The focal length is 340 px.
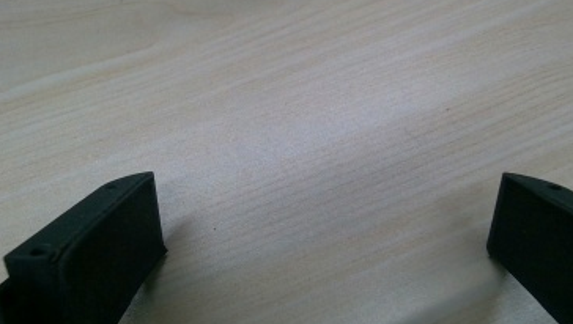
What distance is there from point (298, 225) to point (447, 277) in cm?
4.3

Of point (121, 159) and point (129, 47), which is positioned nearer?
point (121, 159)

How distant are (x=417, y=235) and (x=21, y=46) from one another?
0.161m

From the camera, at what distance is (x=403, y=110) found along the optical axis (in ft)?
0.385

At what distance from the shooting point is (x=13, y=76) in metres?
0.129

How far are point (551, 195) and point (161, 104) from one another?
11.4 cm

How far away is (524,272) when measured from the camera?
71 mm

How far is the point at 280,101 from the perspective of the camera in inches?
4.74

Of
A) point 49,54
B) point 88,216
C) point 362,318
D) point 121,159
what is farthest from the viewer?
point 49,54

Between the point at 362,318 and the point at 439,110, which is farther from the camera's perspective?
the point at 439,110

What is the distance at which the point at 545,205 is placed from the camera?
0.065 m

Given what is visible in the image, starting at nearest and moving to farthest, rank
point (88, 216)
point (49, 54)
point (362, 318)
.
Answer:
1. point (88, 216)
2. point (362, 318)
3. point (49, 54)

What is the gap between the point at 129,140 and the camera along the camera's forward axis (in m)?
0.114

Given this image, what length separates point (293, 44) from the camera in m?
0.133

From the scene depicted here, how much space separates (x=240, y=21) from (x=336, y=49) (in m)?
0.041

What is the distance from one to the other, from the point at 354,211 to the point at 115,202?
0.064m

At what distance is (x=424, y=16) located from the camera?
0.139 m

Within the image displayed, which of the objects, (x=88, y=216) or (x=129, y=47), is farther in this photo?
(x=129, y=47)

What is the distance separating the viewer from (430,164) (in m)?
0.108

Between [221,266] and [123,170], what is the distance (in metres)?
0.046

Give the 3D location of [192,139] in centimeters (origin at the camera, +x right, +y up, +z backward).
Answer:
(-3.1, 0.8, -11.4)

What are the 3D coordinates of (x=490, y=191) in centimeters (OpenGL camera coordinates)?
(6.3, -0.9, -10.3)

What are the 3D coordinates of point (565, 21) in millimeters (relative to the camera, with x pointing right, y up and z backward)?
(113, 57, -136)
